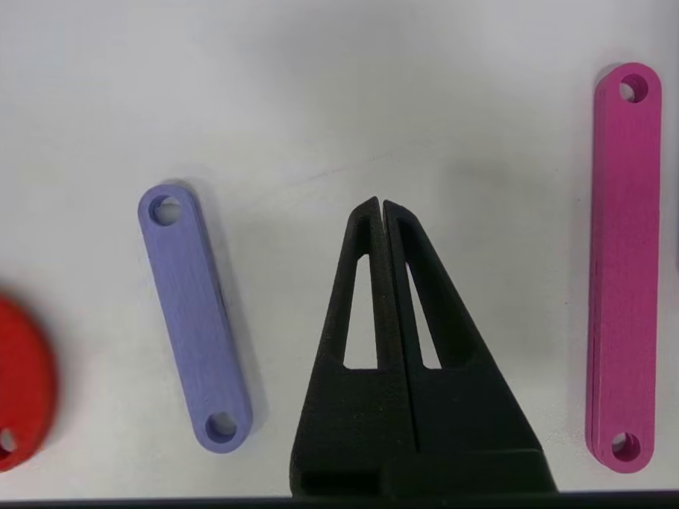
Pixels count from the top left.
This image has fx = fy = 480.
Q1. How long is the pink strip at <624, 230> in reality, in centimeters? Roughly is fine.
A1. 13 cm

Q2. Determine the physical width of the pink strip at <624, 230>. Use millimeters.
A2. 20 mm

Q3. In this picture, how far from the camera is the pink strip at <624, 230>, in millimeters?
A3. 150 mm

